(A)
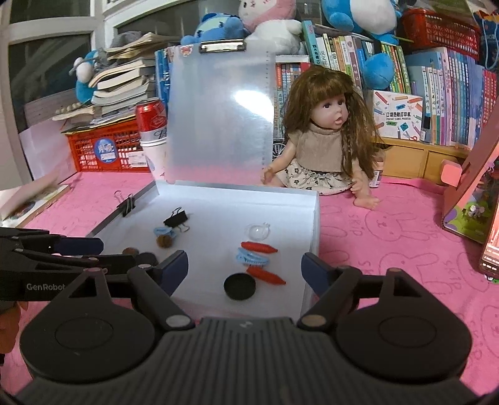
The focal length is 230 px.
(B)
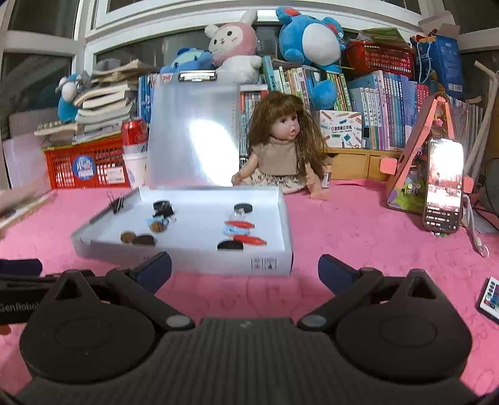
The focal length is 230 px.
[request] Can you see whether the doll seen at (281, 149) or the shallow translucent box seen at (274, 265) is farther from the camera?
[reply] The doll
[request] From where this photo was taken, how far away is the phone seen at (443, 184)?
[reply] About 30.0 centimeters
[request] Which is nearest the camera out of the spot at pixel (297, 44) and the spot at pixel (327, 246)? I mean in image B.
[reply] The spot at pixel (327, 246)
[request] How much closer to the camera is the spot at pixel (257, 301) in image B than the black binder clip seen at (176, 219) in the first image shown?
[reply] 12.4 centimeters
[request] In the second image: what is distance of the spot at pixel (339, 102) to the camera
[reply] About 57.6 centimeters
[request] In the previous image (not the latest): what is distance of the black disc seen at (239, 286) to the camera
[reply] About 23.3 centimeters
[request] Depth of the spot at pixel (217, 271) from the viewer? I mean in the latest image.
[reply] About 24.9 centimeters
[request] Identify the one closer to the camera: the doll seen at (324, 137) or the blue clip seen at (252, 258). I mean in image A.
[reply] The blue clip
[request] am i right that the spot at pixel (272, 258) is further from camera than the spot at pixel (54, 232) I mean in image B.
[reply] No
